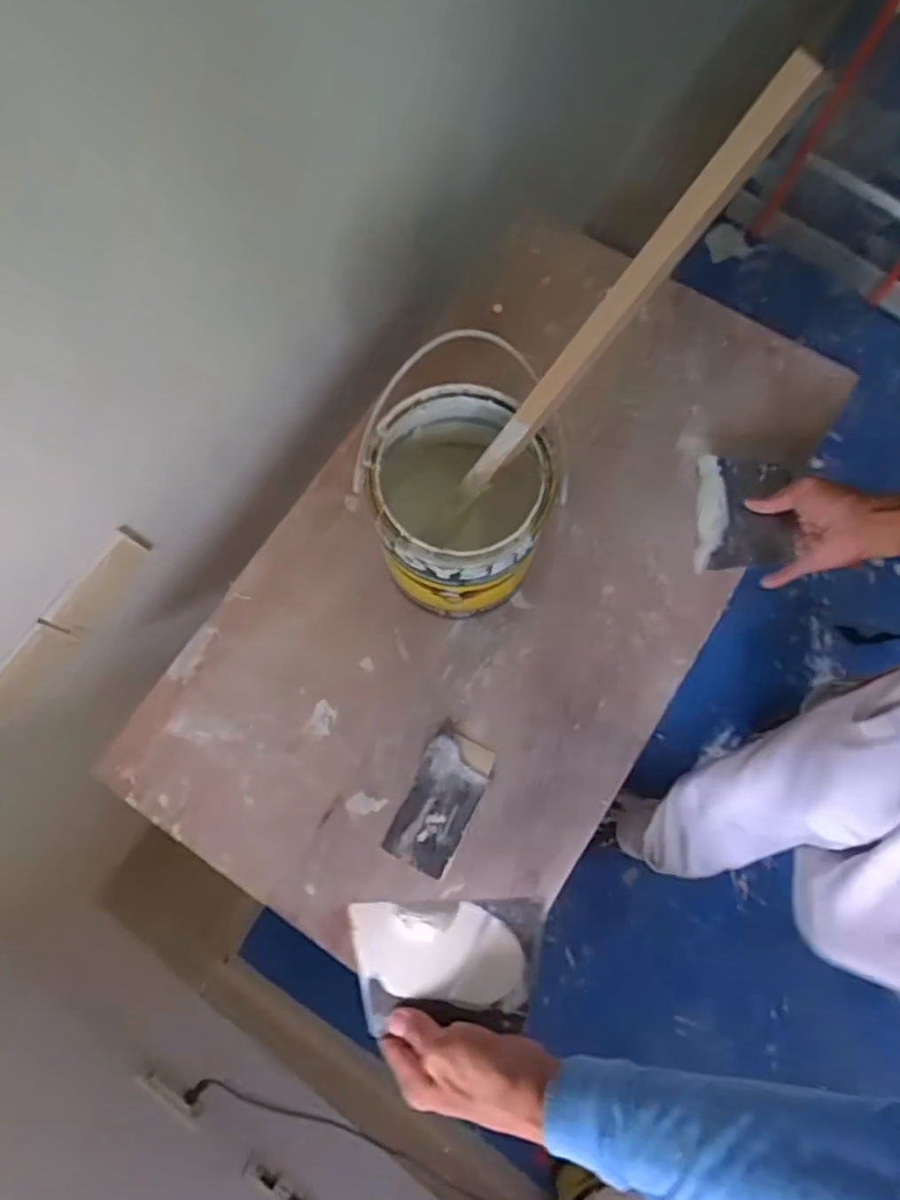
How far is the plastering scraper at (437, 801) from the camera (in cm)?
69.6
